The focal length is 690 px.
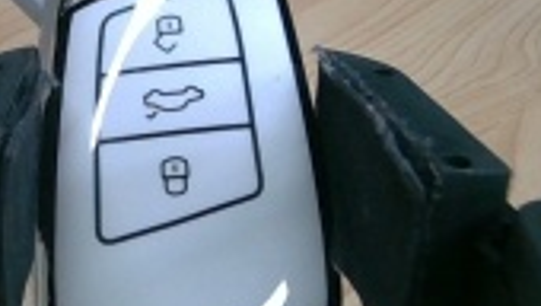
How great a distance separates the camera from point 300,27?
337mm

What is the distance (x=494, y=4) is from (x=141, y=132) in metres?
0.339

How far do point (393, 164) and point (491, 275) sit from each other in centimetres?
1.5

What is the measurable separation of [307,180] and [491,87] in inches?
10.71

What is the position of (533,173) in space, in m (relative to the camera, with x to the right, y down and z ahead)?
(0.106, 0.007, 0.323)

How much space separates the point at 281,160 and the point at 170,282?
23mm

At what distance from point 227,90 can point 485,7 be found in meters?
0.319

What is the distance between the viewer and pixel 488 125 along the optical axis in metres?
0.333

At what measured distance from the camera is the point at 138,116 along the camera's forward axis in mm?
97

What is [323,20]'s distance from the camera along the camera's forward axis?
1.135 feet

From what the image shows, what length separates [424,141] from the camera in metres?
0.083

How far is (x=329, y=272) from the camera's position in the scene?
0.095m

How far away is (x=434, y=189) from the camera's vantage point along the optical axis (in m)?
0.078

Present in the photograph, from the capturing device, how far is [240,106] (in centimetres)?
10.1

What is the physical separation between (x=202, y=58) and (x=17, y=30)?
0.204 m

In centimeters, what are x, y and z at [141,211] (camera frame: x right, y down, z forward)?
(-1.7, 0.8, 9.2)

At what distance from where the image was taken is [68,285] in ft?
0.288

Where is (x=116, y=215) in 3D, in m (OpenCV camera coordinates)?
(-0.020, 0.008, 0.091)
